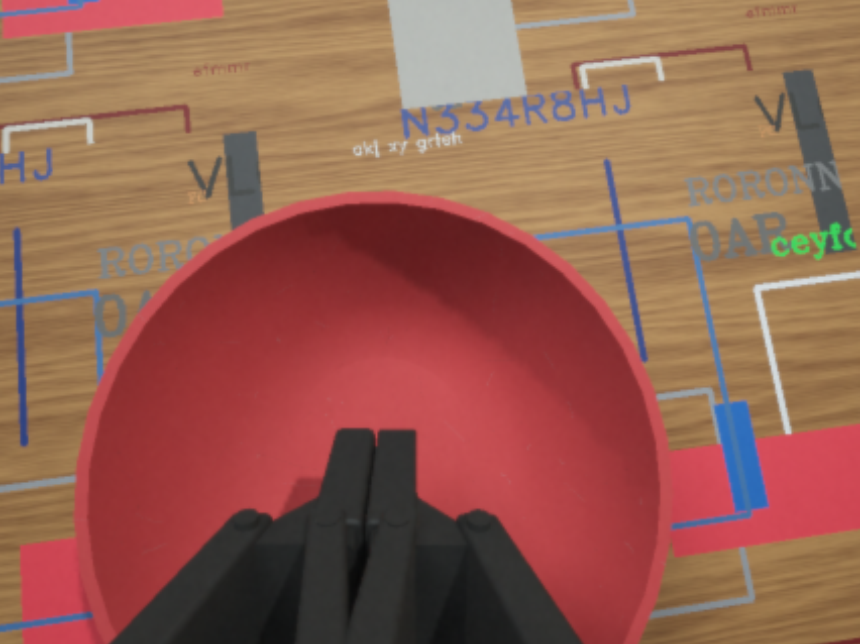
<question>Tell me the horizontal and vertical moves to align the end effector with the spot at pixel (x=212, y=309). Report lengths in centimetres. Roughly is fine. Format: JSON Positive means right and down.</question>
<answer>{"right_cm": -4, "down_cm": -4}</answer>
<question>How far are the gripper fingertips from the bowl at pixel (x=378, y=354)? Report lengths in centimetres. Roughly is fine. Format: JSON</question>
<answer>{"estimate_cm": 4}</answer>
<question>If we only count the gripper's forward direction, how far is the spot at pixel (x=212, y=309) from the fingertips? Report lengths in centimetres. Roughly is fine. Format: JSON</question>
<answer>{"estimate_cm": 2}</answer>
